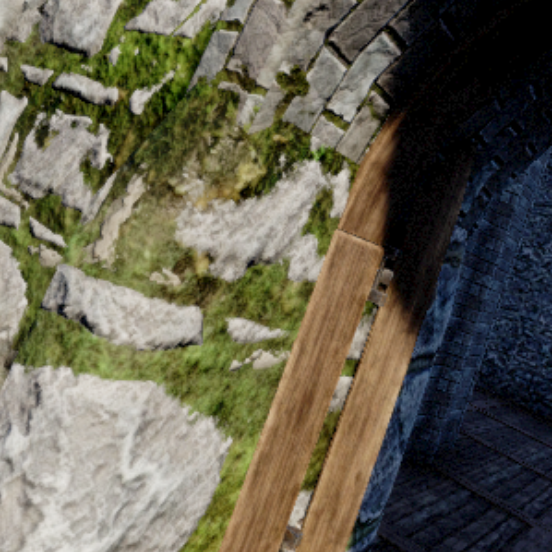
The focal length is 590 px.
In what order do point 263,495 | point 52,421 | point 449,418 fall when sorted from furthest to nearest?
point 449,418, point 263,495, point 52,421

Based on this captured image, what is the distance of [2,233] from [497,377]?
1824cm

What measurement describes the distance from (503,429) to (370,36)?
13.6 metres

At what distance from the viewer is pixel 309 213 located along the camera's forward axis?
2.03 m

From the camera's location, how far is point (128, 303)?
164 cm

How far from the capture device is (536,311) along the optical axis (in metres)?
18.1

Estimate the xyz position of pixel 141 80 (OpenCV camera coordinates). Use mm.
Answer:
(-487, -717, 2072)

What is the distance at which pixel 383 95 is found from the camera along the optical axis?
2.03 meters

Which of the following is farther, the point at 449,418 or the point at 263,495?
the point at 449,418

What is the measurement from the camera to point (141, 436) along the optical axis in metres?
1.78

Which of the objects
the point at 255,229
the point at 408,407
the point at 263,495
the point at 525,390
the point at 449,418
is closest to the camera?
the point at 255,229

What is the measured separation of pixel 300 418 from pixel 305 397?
8cm

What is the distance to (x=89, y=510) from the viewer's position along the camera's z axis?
175 centimetres

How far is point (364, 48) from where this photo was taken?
181 centimetres

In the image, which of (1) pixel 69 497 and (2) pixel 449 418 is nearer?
(1) pixel 69 497

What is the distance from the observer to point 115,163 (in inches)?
81.8

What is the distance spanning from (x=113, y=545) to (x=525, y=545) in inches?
283

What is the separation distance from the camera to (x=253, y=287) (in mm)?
1938

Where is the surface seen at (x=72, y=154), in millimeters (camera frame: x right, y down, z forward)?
(-767, -475, 2231)

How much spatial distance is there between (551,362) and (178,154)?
722 inches

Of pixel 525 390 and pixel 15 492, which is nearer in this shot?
pixel 15 492

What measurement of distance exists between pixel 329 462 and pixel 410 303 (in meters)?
0.74

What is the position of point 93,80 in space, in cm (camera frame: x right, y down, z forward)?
(-71, -77, 224)
